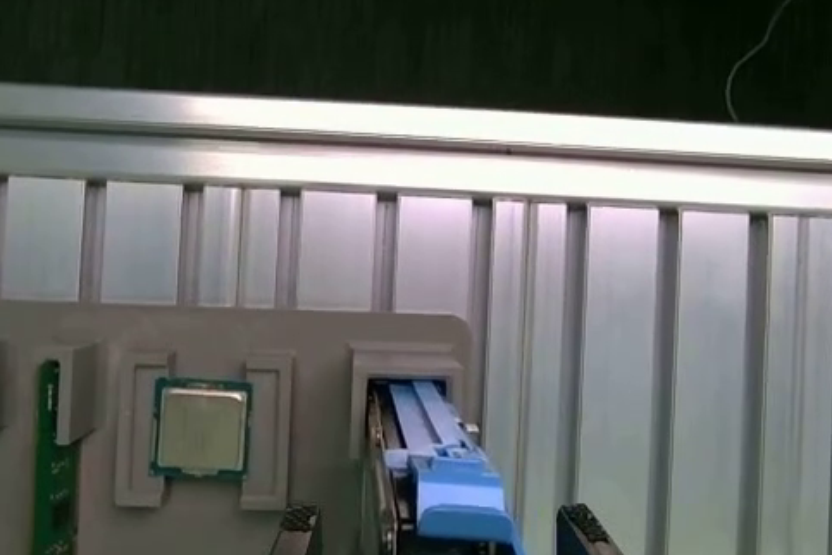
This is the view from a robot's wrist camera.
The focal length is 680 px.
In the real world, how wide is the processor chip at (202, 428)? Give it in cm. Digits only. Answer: 3.6
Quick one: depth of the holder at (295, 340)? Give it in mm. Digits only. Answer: 270
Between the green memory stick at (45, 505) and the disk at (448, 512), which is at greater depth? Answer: green memory stick
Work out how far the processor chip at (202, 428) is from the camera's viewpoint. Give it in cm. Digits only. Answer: 25.6
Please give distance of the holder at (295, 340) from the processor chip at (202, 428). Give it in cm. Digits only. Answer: 4.8
